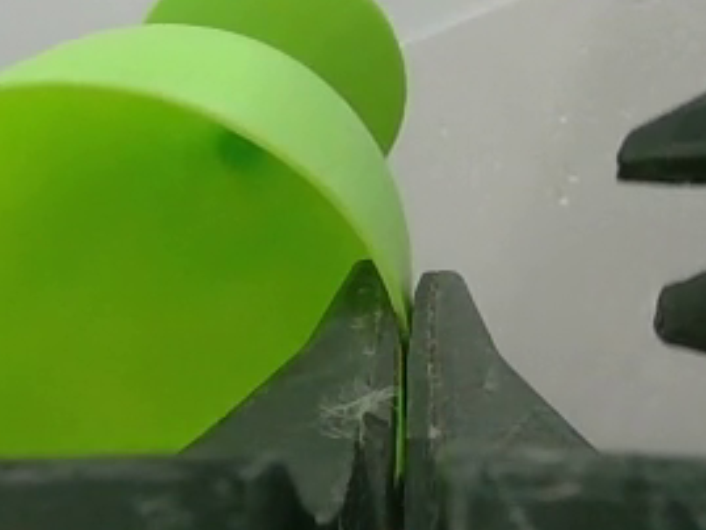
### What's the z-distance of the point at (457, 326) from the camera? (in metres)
0.118 m

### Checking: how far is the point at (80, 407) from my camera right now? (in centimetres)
16.3 cm

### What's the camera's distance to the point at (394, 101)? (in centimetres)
27.5 cm

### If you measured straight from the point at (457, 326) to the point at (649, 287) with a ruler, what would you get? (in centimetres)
52.4 cm

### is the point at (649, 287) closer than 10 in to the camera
no

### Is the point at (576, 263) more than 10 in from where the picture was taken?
yes

